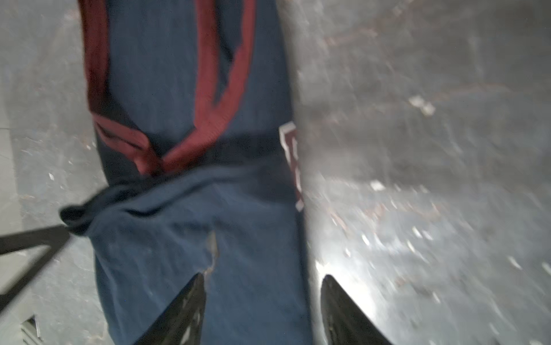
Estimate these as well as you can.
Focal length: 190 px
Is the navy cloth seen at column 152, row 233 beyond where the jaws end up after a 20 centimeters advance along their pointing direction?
No.
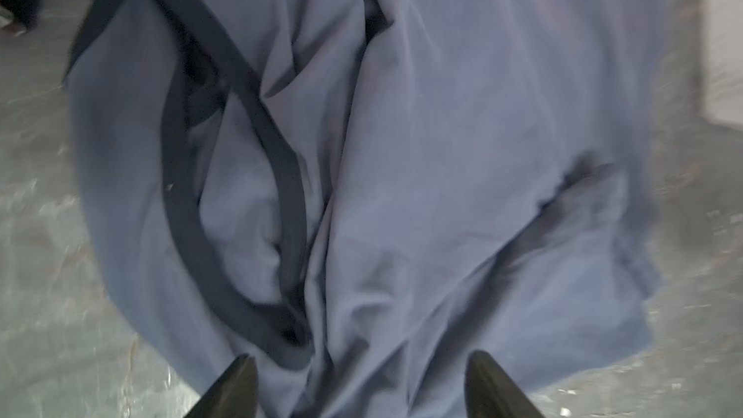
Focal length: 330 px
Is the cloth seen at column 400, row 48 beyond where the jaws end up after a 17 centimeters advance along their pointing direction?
Yes.
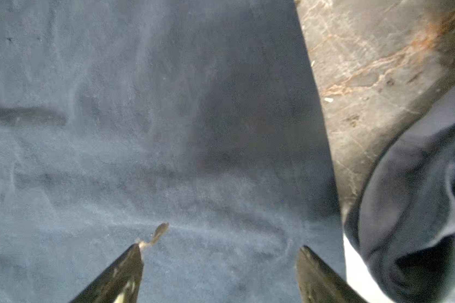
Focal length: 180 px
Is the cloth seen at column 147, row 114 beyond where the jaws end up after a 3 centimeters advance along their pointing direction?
Yes.
